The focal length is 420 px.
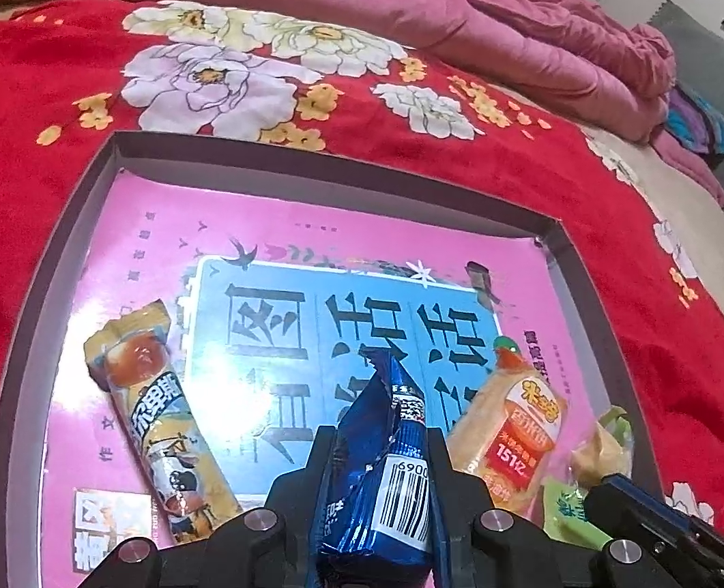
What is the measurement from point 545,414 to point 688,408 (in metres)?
0.218

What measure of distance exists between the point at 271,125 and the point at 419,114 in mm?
124

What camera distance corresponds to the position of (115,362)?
0.441 feet

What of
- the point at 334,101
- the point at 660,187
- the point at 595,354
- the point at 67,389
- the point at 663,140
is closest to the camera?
the point at 67,389

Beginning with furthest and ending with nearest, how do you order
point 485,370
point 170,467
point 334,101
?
point 334,101 → point 485,370 → point 170,467

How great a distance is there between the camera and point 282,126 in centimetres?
28.6

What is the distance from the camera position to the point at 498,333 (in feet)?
0.782

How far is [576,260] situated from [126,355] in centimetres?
27.7

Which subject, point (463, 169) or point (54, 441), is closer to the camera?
point (54, 441)

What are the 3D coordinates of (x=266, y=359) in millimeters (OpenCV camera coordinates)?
(-42, 28, 180)

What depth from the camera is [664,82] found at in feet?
2.342

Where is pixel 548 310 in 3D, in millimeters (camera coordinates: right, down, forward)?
(124, 10, 262)

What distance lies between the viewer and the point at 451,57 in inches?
21.53

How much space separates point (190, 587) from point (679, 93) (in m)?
1.763

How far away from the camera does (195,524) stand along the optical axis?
0.105 m

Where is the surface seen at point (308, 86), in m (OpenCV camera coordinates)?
(-0.042, -0.160, 0.297)

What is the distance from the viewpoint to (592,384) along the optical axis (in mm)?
234

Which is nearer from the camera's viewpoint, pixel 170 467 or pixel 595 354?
pixel 170 467

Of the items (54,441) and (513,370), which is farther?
(513,370)

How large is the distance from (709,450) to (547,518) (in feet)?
0.752

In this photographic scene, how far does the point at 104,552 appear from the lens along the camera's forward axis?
0.108 metres

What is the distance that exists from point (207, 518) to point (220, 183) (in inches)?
7.04

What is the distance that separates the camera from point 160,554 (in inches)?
2.54
